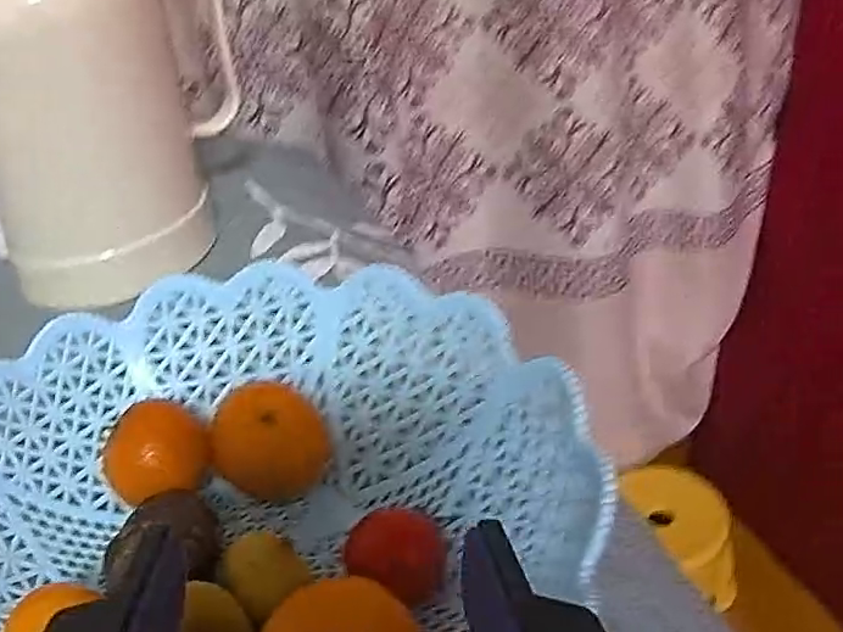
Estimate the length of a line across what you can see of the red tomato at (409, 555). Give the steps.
Actual size ≈ 2.9 cm
Edges: (355, 526), (444, 574)
Apparent size = √((444 − 355)² + (574 − 526)²) = 101 px
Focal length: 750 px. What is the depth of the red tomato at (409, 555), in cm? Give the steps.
Distance from the camera = focal length × actual size ÷ apparent size = 750 × 2.9 ÷ 101 = 21.5 cm
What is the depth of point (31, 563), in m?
0.23
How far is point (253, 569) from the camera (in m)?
0.20
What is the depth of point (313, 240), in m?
0.40
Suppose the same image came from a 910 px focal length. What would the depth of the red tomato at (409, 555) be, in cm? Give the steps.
Distance from the camera = focal length × actual size ÷ apparent size = 910 × 2.9 ÷ 101 = 26.1 cm
